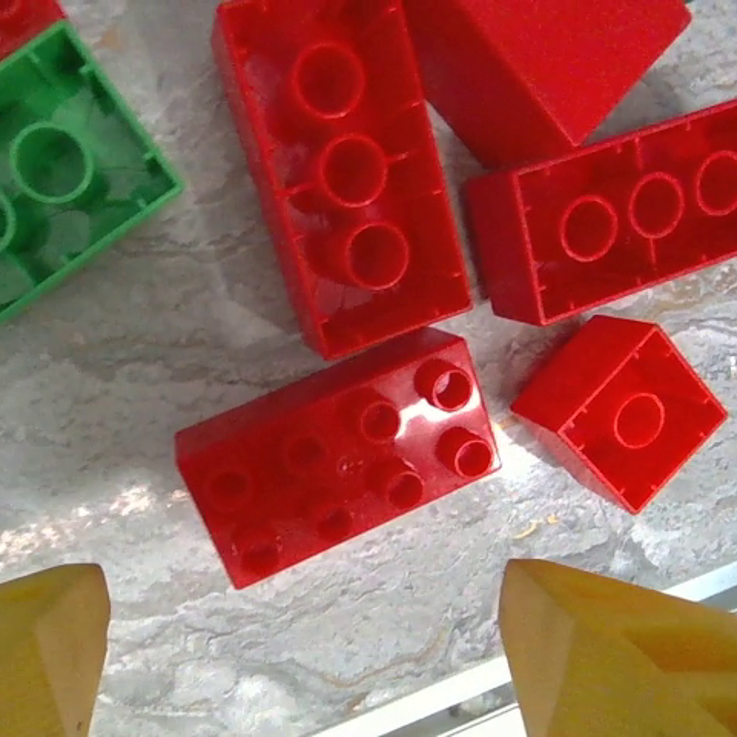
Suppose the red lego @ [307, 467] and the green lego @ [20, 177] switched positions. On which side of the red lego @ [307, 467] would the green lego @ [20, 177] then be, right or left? right
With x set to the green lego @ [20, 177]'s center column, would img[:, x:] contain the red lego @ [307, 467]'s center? yes
